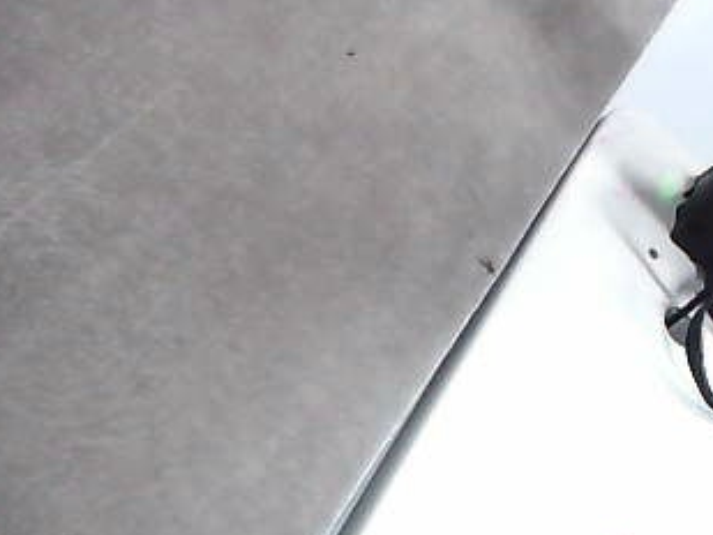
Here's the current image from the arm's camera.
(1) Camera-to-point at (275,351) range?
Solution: about 37 cm
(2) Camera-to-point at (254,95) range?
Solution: about 41 cm
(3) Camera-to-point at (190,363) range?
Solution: about 35 cm
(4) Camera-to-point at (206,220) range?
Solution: about 37 cm
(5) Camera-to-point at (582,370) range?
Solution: about 44 cm
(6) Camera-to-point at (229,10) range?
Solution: about 42 cm
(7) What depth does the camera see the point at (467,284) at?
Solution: about 43 cm
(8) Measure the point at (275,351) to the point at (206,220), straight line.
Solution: about 5 cm
